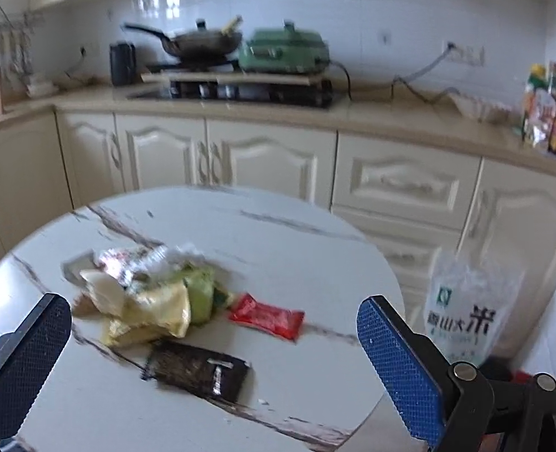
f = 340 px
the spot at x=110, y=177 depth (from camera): 125.5 cm
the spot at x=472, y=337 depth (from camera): 88.2 cm
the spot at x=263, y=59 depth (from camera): 92.8 cm
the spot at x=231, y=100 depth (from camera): 100.7 cm
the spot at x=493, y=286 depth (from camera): 80.6 cm
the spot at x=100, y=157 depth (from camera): 122.3 cm
